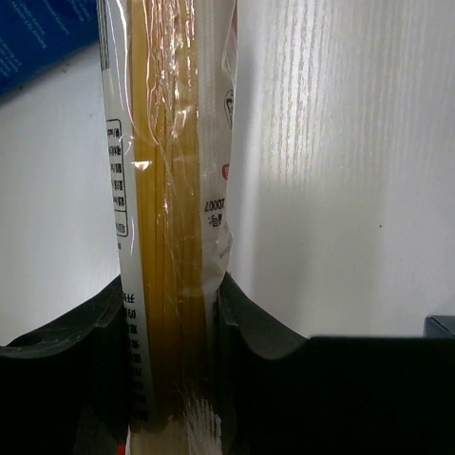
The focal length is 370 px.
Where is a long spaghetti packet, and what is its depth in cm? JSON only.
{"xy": [167, 49], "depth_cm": 8.9}
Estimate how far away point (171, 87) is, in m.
0.09
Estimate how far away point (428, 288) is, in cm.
23.0
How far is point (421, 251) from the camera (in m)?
0.23
